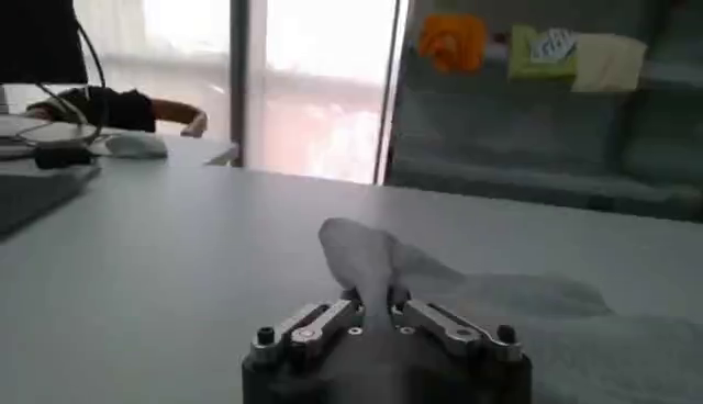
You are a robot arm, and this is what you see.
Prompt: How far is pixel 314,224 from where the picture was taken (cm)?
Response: Somewhere near 44.4 centimeters.

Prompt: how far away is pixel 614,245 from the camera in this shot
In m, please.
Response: That's 0.490 meters.

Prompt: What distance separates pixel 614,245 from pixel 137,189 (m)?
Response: That's roughly 0.655 meters.

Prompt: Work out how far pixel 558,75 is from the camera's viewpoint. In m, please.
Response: It's roughly 1.037 meters from the lens.

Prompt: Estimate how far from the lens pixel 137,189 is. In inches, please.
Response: It's roughly 19.4 inches from the lens.

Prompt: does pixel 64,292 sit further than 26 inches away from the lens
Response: no

